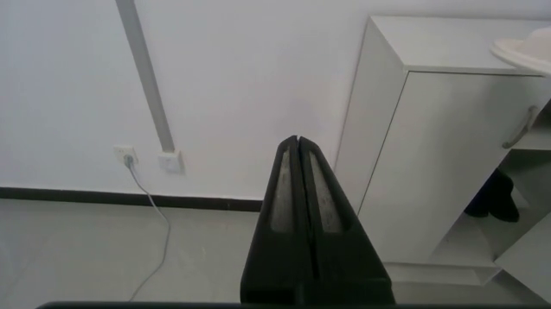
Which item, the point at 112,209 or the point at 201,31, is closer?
the point at 201,31

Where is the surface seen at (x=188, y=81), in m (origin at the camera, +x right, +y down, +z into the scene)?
(-0.216, -0.181, 0.706)

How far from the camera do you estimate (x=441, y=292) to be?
877 millimetres

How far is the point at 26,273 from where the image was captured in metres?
0.846

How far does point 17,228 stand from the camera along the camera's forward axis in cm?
94.2

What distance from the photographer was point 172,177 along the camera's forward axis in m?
0.930

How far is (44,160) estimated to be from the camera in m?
0.897

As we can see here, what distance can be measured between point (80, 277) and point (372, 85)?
0.969 metres

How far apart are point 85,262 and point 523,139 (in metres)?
1.201

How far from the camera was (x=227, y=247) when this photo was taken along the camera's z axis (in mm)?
928

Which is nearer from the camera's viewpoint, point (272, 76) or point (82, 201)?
point (272, 76)

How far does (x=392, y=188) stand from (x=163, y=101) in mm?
593

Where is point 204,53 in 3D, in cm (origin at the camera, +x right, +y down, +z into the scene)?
(-16.4, -23.3, 66.0)

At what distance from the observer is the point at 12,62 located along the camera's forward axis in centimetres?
68.6

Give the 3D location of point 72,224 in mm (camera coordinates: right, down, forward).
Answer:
(-691, 240, 957)

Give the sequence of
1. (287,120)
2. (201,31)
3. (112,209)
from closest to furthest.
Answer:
(201,31) → (287,120) → (112,209)

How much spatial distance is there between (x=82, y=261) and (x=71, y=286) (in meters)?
0.075

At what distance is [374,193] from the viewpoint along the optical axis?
23.15 inches

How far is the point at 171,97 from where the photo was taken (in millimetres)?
736

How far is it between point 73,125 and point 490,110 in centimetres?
98.0

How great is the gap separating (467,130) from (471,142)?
3.3cm

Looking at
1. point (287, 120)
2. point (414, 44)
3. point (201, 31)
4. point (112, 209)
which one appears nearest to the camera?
point (414, 44)

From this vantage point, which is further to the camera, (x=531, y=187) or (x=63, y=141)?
(x=63, y=141)
